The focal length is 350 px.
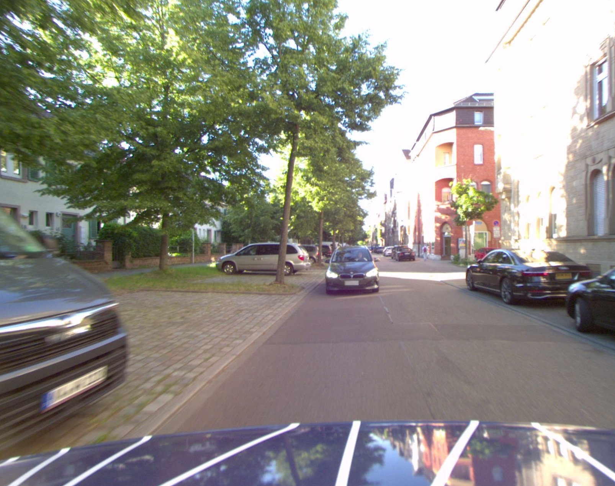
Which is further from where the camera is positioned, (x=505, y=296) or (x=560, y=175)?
(x=560, y=175)

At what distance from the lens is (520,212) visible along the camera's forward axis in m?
15.5

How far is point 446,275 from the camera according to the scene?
734 inches

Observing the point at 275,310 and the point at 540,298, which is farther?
the point at 275,310

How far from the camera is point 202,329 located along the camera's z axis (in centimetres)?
736

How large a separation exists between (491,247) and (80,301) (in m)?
34.6

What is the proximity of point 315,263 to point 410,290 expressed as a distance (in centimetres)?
1252

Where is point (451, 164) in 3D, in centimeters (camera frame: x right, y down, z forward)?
(1494, -797, 3385)

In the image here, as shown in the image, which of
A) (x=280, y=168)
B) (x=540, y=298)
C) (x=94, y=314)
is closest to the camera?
(x=94, y=314)

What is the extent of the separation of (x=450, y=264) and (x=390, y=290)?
18449mm

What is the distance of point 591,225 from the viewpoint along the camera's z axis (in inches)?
394

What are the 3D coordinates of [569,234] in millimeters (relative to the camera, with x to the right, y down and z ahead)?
(9264, -317, 11026)

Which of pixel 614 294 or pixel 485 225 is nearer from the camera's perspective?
pixel 614 294

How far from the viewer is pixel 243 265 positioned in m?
18.9

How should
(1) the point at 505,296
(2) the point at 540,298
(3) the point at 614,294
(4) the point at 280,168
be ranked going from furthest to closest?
(4) the point at 280,168 → (1) the point at 505,296 → (2) the point at 540,298 → (3) the point at 614,294

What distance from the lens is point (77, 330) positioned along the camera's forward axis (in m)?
2.99

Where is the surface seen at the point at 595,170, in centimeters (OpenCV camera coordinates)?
(906, -229, 974)

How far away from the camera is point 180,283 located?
14911mm

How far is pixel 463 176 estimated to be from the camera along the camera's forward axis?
105ft

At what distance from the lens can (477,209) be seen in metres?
25.9

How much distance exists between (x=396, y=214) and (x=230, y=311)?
6507 centimetres

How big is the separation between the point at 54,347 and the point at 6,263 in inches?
50.3

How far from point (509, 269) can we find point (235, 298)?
319 inches
